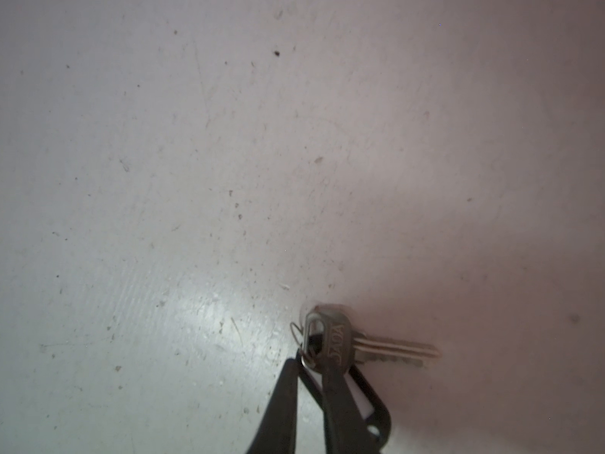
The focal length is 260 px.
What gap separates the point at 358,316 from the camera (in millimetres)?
106

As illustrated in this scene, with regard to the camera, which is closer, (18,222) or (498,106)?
(498,106)

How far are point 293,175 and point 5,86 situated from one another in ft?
0.622

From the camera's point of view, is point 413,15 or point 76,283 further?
point 76,283

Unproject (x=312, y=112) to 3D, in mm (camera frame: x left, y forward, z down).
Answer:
(-4, 110, -46)

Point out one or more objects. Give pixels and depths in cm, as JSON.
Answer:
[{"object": "black tag", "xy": [369, 398], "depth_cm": 10.4}]

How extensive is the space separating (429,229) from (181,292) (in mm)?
117

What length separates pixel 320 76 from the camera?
0.108 m

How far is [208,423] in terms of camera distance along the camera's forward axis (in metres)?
0.125

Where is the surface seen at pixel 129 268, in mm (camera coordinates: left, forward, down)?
(90, 135, 20)

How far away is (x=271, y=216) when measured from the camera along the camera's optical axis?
0.115 m

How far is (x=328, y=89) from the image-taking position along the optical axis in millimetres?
108

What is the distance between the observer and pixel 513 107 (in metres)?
0.091

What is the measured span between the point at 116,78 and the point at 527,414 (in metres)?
0.229

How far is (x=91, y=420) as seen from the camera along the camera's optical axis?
0.144m

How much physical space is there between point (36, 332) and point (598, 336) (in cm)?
26.9

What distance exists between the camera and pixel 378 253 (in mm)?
104

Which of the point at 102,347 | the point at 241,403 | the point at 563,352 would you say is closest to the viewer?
the point at 563,352
